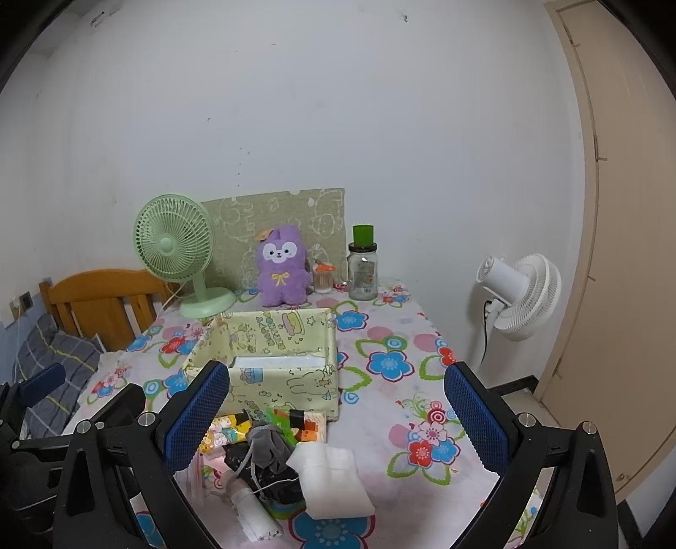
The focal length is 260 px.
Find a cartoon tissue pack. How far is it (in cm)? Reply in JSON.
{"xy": [220, 435], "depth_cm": 25.1}
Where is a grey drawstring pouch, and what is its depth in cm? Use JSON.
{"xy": [271, 448], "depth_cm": 21.5}
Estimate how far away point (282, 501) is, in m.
0.185
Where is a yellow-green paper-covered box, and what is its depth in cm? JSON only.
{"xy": [271, 372], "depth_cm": 27.5}
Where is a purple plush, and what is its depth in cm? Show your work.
Location: (281, 266)
Edge pixels: (257, 267), (305, 265)
Apparent span = sqrt((305 - 257)**2 + (267 - 265)**2) = 48 px
Actual span ~ 12.5 cm
Distance = focal length * actual span / apparent span = 260 * 12.5 / 48 = 67.7 cm
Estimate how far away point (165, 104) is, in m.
0.521
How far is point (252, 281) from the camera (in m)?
0.774
